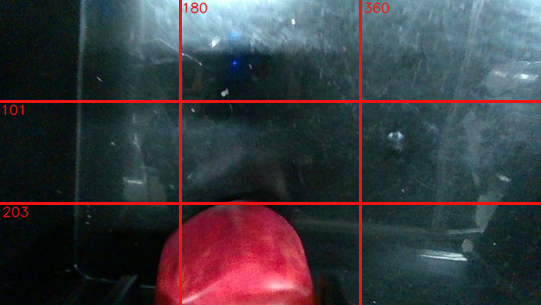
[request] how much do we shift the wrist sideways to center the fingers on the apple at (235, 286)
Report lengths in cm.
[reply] 0.4 centimetres right
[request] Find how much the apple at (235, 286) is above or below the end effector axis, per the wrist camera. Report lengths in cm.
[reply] 1.9 centimetres up
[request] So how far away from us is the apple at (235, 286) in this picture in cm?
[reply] about 12.4 centimetres
